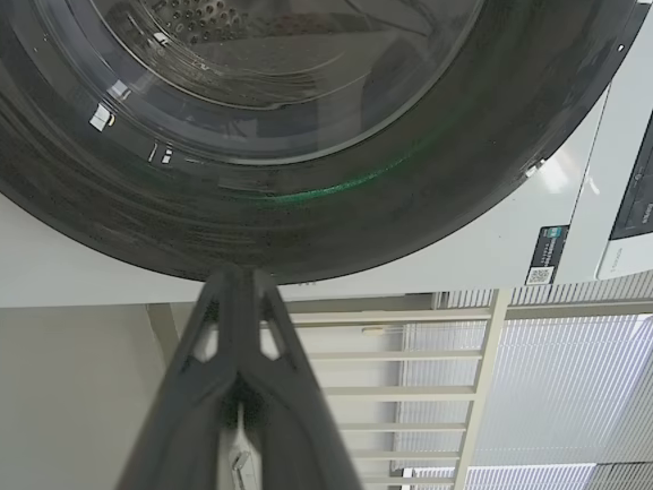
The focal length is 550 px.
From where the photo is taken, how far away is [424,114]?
39.0 cm

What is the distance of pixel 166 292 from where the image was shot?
1.660ft

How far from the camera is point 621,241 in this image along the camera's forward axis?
511mm

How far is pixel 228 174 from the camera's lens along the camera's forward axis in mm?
409

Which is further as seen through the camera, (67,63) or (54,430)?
(54,430)

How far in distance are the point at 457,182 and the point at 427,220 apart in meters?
0.035

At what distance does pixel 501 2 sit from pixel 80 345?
3.483ft

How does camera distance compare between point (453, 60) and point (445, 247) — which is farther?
point (445, 247)

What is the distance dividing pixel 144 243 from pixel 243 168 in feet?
0.328

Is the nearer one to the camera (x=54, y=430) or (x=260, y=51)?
(x=260, y=51)

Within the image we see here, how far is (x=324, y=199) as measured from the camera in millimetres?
415

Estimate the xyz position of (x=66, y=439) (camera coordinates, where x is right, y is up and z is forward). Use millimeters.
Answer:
(-510, -387, 1039)

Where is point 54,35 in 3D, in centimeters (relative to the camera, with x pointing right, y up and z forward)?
(-18.8, 14.6, 35.9)

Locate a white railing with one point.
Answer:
(486, 370)

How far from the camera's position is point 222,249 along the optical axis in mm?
427

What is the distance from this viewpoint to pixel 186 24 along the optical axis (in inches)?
15.13

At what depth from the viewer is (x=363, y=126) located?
1.330ft

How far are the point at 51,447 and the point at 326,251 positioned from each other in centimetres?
82.9
